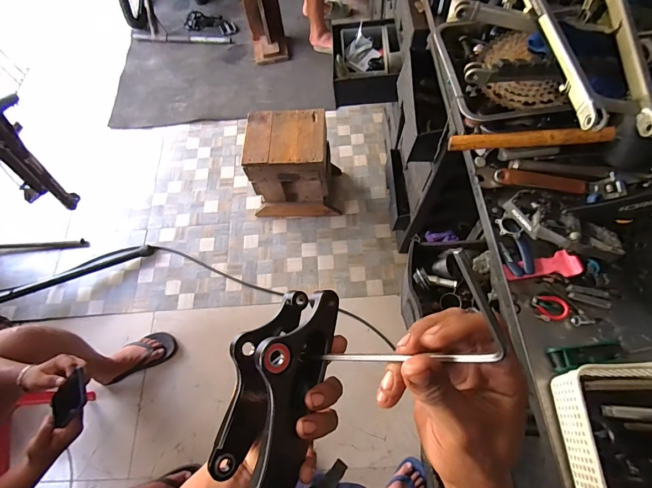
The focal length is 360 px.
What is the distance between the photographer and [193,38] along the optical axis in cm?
213.0

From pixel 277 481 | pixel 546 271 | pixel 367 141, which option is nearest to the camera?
pixel 277 481

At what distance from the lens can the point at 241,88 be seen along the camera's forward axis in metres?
2.023

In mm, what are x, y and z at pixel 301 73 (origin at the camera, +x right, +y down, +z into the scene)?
(-140, -971, 2062)

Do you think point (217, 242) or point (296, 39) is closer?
point (217, 242)

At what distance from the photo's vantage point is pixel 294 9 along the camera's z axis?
2208 mm

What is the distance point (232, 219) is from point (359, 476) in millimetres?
1144

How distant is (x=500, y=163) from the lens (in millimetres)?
694

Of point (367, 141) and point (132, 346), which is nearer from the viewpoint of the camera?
point (132, 346)

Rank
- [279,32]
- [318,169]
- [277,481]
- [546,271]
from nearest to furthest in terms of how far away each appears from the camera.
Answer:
1. [277,481]
2. [546,271]
3. [318,169]
4. [279,32]

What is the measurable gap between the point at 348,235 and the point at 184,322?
0.780 meters

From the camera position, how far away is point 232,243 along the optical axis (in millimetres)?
1622

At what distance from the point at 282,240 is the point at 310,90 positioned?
954 millimetres

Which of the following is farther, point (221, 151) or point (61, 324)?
point (221, 151)

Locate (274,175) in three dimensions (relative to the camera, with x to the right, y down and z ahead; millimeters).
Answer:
(-195, -260, 1374)

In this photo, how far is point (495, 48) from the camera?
70.4cm

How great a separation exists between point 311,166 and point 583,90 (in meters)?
0.908

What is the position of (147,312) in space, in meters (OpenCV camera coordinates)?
(-0.751, 0.288, 1.531)

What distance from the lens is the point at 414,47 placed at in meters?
1.030

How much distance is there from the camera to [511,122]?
0.677 meters

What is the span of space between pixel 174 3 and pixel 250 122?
5.145 ft

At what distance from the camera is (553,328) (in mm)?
579

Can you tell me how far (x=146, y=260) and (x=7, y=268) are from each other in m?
0.641
